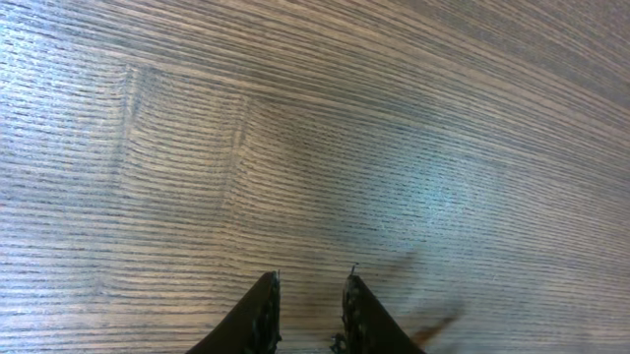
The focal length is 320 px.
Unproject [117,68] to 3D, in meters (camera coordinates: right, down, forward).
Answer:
(-0.064, -0.035, 0.102)

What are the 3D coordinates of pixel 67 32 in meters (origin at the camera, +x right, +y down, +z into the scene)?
(-0.075, -0.044, 0.096)

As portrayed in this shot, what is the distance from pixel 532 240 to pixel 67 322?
0.733 ft

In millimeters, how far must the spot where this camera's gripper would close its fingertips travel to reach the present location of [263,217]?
41

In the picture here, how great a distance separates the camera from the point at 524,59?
0.507 ft

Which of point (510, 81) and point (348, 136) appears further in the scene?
point (510, 81)

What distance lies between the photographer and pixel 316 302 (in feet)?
0.47

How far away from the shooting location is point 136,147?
0.353 feet

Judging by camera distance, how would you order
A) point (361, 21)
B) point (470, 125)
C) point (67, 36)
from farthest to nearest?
point (470, 125) → point (361, 21) → point (67, 36)

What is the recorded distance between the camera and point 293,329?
0.14 metres

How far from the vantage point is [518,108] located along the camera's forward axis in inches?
6.27

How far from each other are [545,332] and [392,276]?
0.13 metres

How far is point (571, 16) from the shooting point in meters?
0.16

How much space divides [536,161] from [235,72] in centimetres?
16.1

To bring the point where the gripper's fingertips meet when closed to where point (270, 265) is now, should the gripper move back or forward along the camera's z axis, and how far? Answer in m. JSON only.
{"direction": "forward", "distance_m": 0.037}

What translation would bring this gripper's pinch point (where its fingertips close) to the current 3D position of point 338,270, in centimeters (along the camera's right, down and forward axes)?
(1.1, 0.8, 4.8)

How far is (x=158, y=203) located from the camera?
113 mm

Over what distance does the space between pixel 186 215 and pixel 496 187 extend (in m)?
0.15

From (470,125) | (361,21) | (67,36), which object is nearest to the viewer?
(67,36)

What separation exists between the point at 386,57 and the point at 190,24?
0.247ft

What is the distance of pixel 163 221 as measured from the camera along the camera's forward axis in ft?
0.38

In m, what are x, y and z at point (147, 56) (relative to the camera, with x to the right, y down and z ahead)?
(-0.055, -0.040, 0.104)

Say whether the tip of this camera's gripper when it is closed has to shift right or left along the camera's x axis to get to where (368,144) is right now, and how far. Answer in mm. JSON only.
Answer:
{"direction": "right", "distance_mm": 23}

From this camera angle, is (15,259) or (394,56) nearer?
(15,259)

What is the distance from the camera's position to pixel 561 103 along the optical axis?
0.17 m

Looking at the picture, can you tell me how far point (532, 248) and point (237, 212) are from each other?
16.9 centimetres

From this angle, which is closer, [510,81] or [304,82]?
[304,82]
